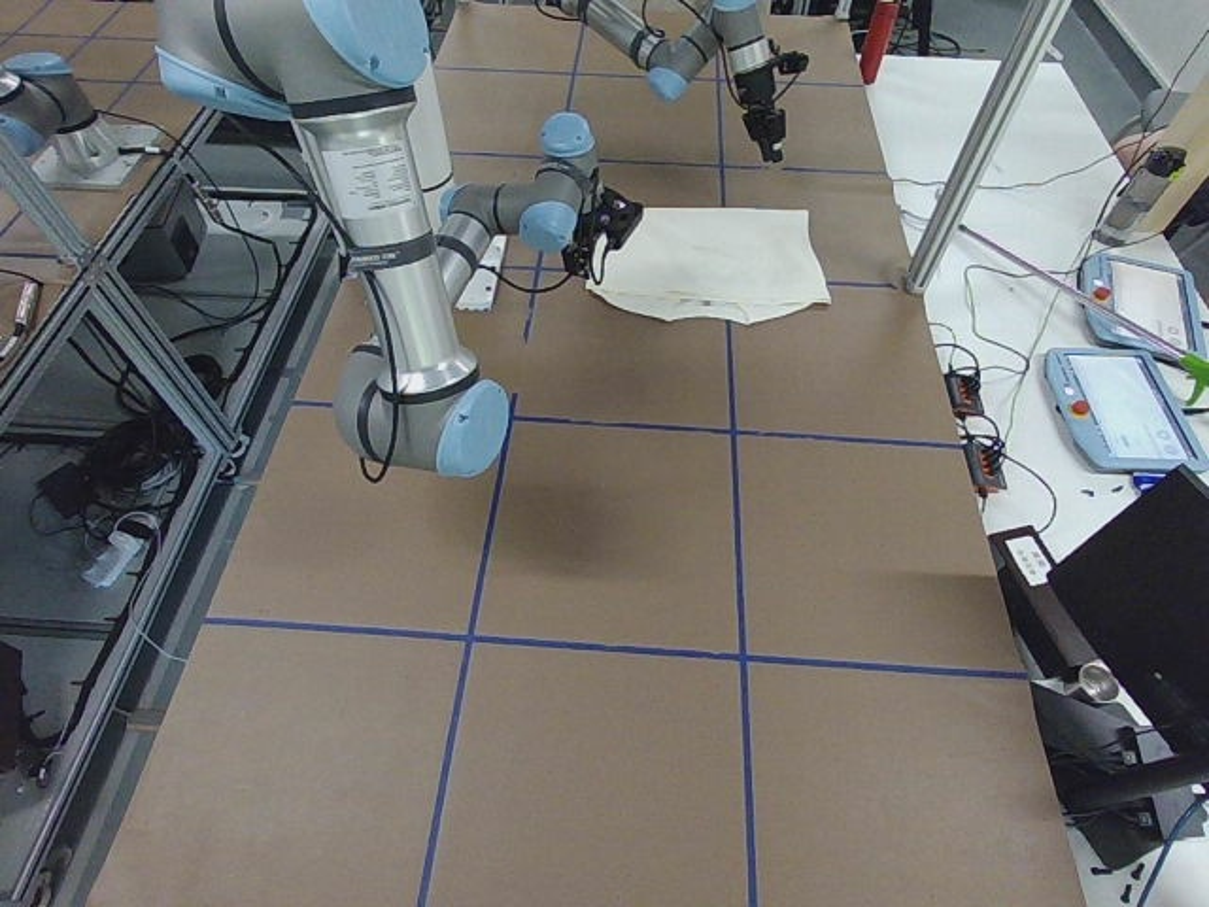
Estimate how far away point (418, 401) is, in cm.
76.2
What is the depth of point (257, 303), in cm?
242.8
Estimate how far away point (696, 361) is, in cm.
133.6
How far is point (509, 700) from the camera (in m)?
0.974
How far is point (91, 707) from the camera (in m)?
1.656
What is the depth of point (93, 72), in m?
1.972
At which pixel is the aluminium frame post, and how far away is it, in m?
(988, 142), 1.151 m
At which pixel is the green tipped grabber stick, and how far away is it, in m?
(1196, 367), 1.346 m
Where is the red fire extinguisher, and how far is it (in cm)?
(879, 34), 200.6 cm
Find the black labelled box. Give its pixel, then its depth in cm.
(1053, 641), 107.4 cm
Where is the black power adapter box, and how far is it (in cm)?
(161, 254), 242.4 cm
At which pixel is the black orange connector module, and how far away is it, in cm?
(964, 386), 137.8 cm
